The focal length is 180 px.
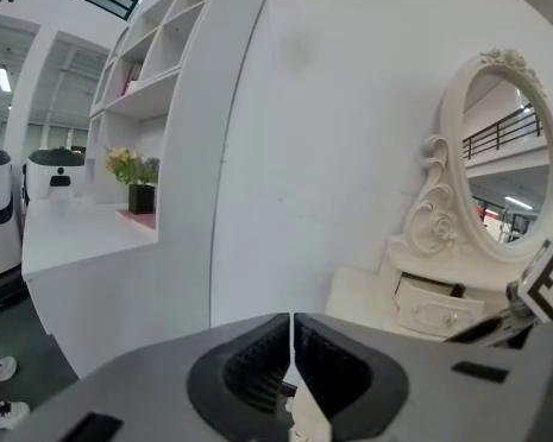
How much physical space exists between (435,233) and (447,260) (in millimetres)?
99

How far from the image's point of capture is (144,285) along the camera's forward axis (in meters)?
0.44

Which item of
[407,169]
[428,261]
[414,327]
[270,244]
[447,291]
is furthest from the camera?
[270,244]

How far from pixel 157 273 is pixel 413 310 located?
645 millimetres

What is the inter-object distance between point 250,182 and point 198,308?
0.56 meters

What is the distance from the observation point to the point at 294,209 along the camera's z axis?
0.57m

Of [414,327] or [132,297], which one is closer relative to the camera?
[414,327]

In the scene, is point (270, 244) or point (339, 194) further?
point (270, 244)

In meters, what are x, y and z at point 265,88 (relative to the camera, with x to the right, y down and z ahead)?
(-0.044, -0.479, 0.564)

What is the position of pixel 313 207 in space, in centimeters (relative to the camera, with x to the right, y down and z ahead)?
(11.4, -4.3, 54.5)

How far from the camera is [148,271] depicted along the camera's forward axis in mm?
453

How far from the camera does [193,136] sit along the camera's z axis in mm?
507

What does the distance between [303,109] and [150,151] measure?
0.83 meters

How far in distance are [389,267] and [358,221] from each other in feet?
0.53

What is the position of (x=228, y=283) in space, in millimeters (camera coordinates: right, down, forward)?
(-197, 256, 706)

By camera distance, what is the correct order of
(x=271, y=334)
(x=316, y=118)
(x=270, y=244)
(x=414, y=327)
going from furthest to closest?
(x=270, y=244)
(x=316, y=118)
(x=414, y=327)
(x=271, y=334)

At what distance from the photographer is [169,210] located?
49.4 centimetres

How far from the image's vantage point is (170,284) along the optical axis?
53.8cm

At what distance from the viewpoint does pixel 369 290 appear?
1.255ft

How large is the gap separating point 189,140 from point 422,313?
710mm

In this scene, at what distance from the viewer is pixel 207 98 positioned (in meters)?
0.51

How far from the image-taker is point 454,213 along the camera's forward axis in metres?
0.34

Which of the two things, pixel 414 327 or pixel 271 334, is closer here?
pixel 271 334
